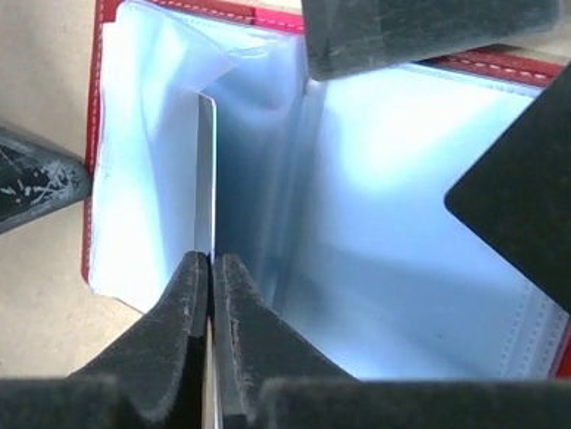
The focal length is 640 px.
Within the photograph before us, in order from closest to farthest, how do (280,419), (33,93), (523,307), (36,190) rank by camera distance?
1. (280,419)
2. (523,307)
3. (36,190)
4. (33,93)

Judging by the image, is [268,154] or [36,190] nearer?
[268,154]

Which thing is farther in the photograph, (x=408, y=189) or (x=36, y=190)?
(x=36, y=190)

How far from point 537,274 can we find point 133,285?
0.116m

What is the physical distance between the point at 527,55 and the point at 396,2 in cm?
2.9

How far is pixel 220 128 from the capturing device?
0.553 ft

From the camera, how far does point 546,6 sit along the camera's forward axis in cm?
12.4

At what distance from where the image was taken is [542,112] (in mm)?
123

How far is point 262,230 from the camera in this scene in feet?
0.557

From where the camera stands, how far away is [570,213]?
0.408 feet

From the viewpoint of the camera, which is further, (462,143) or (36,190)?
(36,190)

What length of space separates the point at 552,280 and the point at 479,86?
0.136 ft

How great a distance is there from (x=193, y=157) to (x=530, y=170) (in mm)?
84

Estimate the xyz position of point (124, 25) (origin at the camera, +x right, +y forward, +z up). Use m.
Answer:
(-0.047, 0.181, 0.055)

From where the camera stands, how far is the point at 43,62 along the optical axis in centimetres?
21.7

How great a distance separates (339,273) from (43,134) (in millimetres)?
128

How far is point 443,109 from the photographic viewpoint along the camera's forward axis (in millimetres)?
141

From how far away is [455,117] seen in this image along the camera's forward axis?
14.0 centimetres

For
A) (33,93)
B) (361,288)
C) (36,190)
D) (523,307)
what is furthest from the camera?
(33,93)

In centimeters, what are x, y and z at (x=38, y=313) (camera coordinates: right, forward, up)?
(-10.1, 25.4, -4.1)

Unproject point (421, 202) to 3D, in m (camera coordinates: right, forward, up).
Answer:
(0.030, 0.147, 0.003)

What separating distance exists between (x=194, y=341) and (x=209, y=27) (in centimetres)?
10.4

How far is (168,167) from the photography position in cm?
17.8
